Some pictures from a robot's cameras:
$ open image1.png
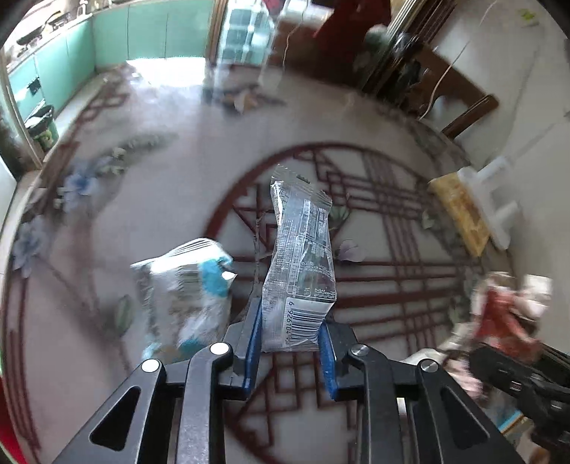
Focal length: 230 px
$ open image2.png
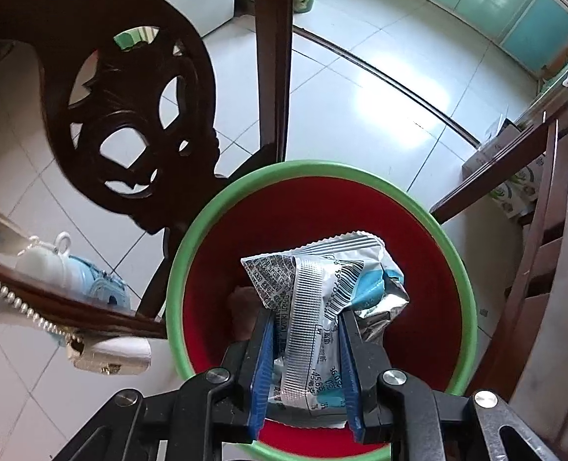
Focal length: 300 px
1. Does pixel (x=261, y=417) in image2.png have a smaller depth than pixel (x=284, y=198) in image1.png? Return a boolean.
True
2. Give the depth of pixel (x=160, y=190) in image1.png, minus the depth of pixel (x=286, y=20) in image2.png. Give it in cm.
-8 cm
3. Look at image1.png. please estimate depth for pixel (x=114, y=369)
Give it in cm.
Roughly 11 cm
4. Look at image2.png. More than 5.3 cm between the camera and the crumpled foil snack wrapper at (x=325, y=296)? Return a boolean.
True
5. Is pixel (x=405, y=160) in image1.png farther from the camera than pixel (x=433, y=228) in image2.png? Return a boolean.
True
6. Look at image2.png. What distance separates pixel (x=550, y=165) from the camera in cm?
Roughly 35 cm
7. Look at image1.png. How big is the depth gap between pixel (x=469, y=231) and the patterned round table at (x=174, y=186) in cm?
Roughly 10 cm
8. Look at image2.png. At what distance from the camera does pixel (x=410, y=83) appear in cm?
Roughly 125 cm
